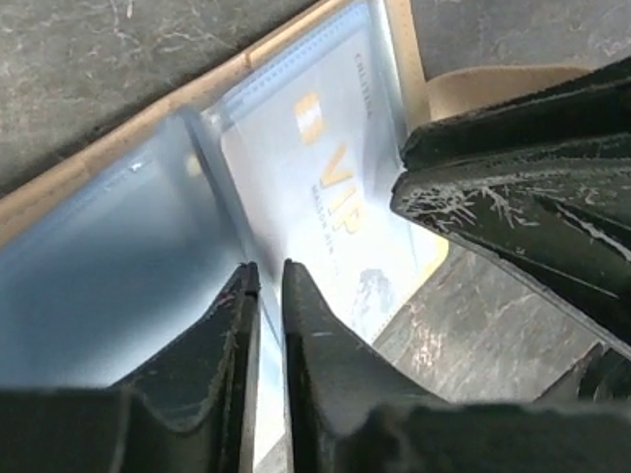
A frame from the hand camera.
### If you measured from the camera, would the point at <473, 385> or the point at <176, 325> be closer?
the point at <176, 325>

### Need to know how much deeper the point at <445, 168> is than the point at <167, 100>.
3.8 cm

### How far is the point at <473, 385> away from the point at <450, 194>?
14.5 cm

### Quick check: how far is the point at <176, 325> from the point at <533, 113>?
10.3 cm

### What is the distance between the camera and the point at <533, 113>?
16.4 cm

### Is the distance from the camera to the point at <450, 194> greater than the distance to the point at <74, 367>? Write 1 for yes and 0 for no.
1

